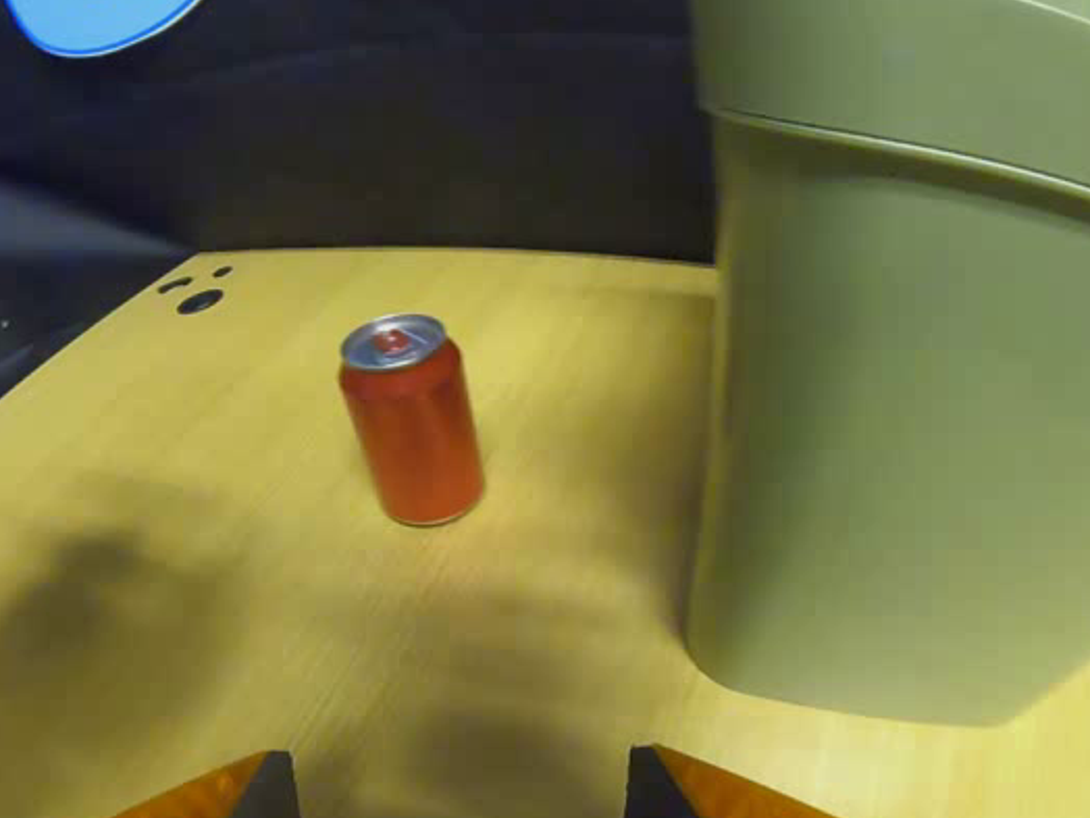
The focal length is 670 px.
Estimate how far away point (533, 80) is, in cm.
41.6
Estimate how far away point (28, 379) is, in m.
0.644
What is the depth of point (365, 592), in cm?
34.0
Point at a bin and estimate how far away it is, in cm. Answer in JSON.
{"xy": [970, 404], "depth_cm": 11.8}
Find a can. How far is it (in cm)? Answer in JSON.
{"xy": [412, 419], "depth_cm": 31.8}
